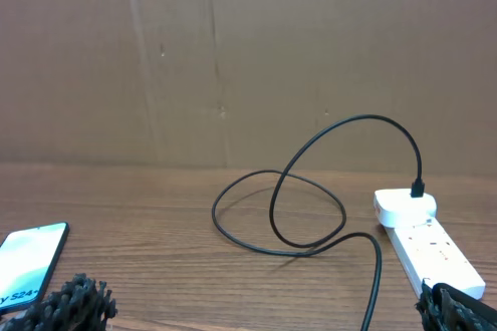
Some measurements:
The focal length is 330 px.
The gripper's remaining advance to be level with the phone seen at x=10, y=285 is 0.20 m.
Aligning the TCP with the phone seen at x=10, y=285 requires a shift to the left.
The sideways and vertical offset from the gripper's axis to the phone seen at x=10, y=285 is 0.29 m to the left and 0.18 m down.
